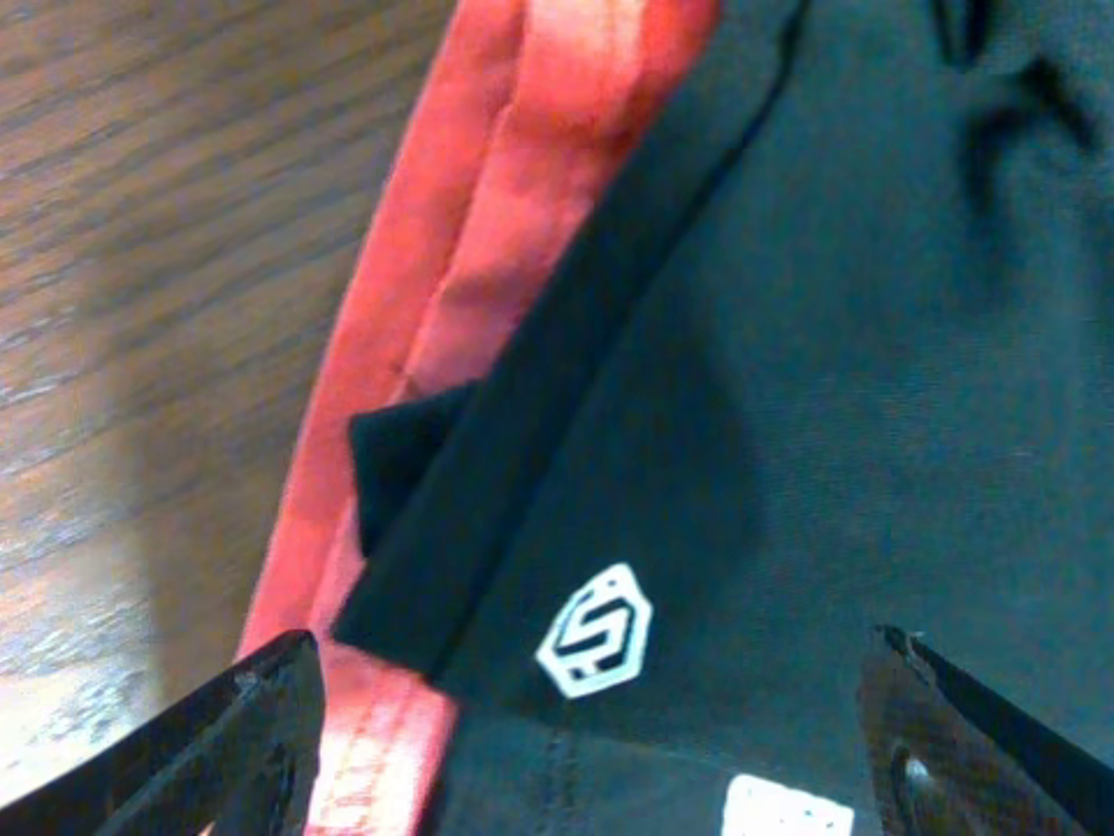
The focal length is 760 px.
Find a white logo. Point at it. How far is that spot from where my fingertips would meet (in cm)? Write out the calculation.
Where the fingertips would meet: at (585, 691), depth ≈ 9.5 cm
White logo: at (590, 651), depth ≈ 11.3 cm
Forward = object depth − fingertip depth = 11.3 − 9.5 = 1.8 cm
Right of the fingertips ≈ 0.1 cm
Down from the fingertips ≈ 0.1 cm
Distance = √(forward² + right² + down²) = √(1.8² + 0.1² + 0.1²) = 1.8 cm
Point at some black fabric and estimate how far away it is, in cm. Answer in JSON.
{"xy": [910, 386], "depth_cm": 12.7}
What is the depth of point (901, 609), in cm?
12.9
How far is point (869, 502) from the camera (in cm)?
12.7
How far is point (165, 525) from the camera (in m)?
0.107
